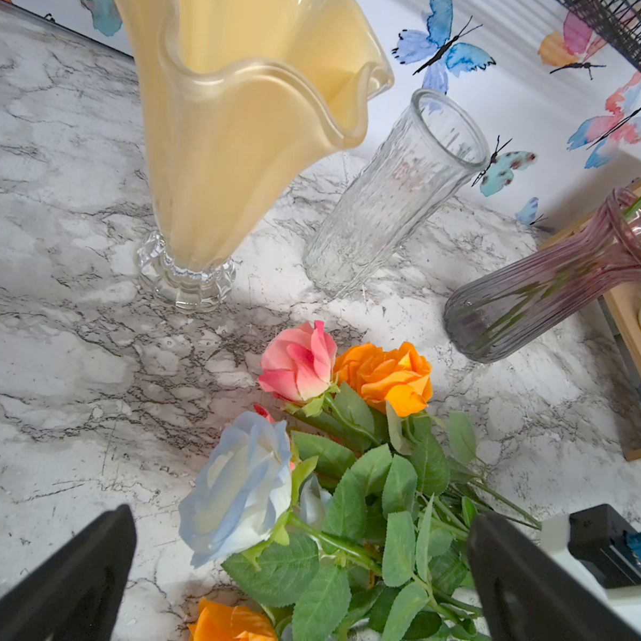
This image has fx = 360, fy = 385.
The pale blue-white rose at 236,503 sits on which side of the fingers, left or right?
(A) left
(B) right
A
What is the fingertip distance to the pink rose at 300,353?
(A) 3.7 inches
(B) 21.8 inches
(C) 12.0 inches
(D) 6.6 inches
D
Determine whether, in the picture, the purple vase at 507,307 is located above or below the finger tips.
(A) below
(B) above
B
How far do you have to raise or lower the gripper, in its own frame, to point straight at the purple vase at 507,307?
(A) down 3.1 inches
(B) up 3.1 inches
A
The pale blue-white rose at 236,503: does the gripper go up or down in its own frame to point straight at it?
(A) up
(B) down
B
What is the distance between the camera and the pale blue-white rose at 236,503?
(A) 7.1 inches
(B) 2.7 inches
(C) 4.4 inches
A
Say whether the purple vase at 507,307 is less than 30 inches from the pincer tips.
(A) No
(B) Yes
B
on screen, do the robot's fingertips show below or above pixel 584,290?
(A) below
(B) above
A
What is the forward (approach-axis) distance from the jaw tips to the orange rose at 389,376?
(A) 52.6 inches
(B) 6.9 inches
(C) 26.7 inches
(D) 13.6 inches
B
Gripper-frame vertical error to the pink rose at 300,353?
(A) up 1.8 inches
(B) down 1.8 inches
B
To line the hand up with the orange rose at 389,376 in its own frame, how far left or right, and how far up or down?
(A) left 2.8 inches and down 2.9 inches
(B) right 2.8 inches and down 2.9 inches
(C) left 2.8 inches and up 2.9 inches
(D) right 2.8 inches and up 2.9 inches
B
